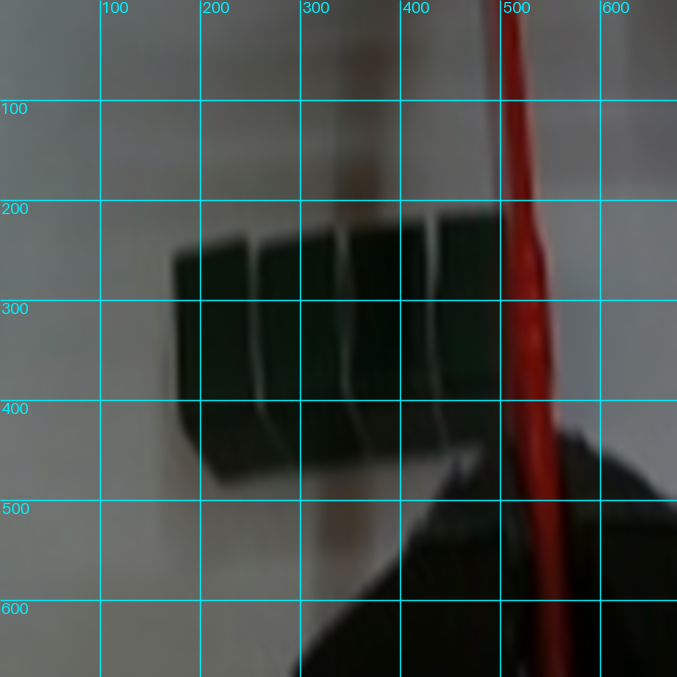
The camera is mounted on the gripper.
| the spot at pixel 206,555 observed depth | 28.9 cm |
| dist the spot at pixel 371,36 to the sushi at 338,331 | 10.2 cm |
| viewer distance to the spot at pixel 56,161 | 33.5 cm |
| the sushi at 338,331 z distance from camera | 25.9 cm |
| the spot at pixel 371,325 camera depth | 26.1 cm |
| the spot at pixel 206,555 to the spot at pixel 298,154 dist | 9.7 cm |
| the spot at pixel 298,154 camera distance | 32.3 cm |
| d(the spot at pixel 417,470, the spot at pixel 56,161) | 13.8 cm |
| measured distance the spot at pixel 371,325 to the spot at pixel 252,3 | 11.9 cm |
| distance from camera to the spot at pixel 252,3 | 34.3 cm |
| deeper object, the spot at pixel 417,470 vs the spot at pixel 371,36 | the spot at pixel 371,36 |
